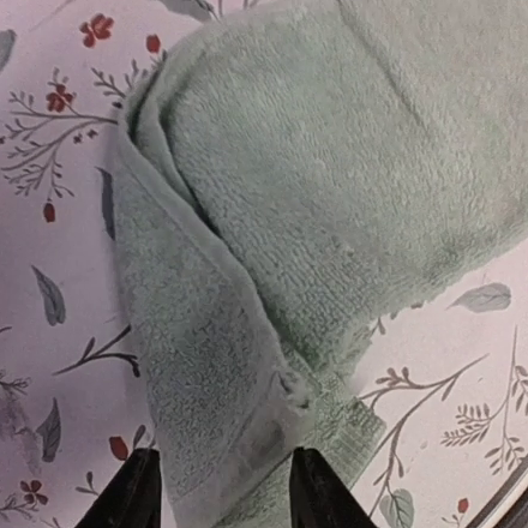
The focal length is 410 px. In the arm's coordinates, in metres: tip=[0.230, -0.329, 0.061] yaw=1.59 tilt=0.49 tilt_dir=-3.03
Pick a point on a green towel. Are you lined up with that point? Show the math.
Green towel: pixel (346, 142)
Where the gripper would land: (229, 432)
Gap right in the image ~ 0.044 m
Gap up in the image ~ 0.099 m
Image right, in the arm's axes = (cos(yaw), sin(yaw)) = (cos(1.59), sin(1.59)) = (-0.019, 1.000)
Image up, in the arm's axes = (-sin(yaw), cos(yaw)) = (-1.000, -0.019)
Move = gap right * image right + gap up * image up = 0.044 * (-0.019, 1.000) + 0.099 * (-1.000, -0.019) = (-0.100, 0.042) m
Target = tip + move = (0.230, -0.329) + (-0.100, 0.042) = (0.130, -0.287) m
Length of the move = sqrt((-0.100)**2 + 0.042**2) = 0.108 m
Lined up (within 0.02 m)? 0.108 >= 0.02, so no
